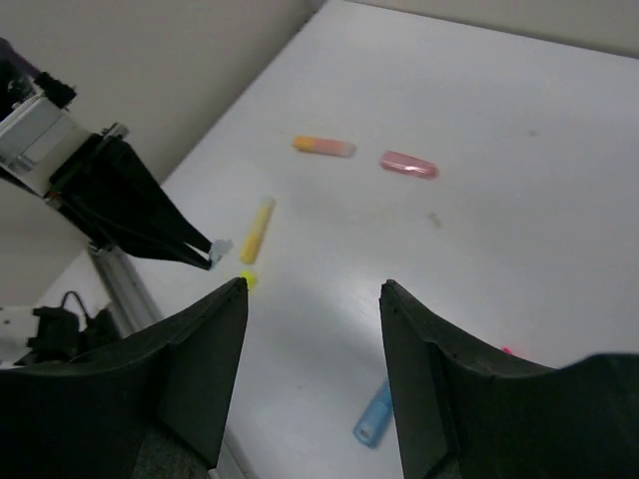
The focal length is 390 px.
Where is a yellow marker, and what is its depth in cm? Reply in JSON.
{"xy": [256, 235], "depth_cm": 63.4}
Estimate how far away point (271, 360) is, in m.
0.532
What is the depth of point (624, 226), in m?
0.410
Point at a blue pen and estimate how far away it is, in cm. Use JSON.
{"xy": [371, 426], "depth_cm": 42.3}
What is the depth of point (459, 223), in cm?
49.5
